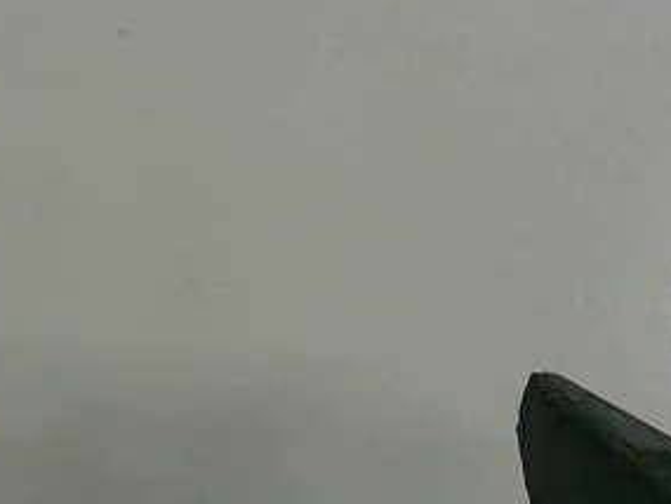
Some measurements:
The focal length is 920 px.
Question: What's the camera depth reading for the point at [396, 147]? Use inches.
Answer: Approx. 11.9 inches

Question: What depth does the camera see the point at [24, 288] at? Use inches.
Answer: Approx. 12.9 inches

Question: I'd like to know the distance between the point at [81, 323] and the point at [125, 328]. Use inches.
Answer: Approx. 0.7 inches

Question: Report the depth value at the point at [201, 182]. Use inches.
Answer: Approx. 12.5 inches

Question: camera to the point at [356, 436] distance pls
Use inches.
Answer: Approx. 11.6 inches

